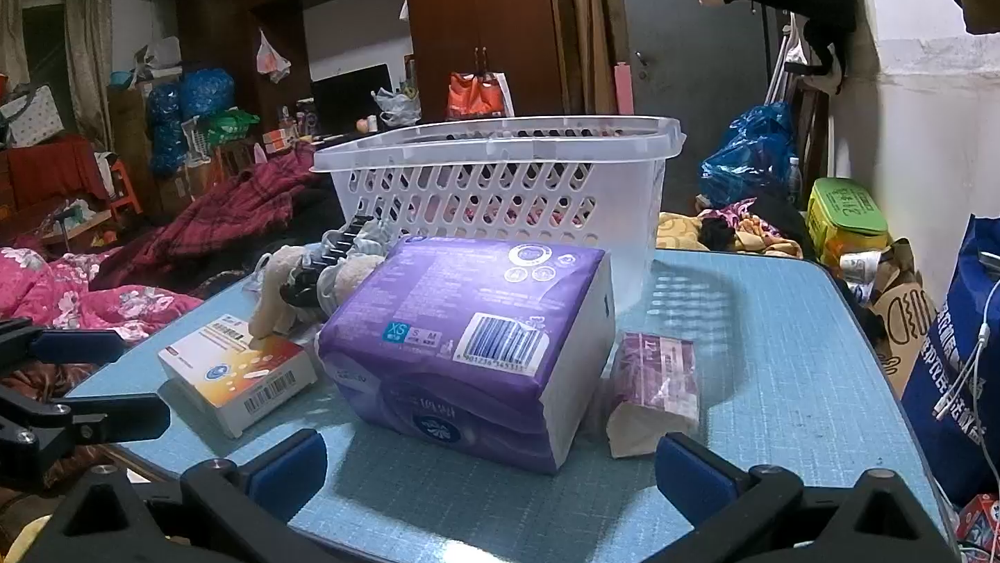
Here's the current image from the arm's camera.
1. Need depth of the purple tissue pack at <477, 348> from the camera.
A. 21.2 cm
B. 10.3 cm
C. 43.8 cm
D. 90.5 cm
A
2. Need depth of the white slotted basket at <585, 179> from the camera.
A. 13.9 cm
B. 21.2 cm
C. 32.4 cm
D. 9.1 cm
C
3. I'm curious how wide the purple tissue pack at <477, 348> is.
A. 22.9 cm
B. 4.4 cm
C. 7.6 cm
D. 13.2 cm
D
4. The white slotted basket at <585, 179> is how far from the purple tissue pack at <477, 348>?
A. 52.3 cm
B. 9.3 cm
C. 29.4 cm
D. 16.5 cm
D
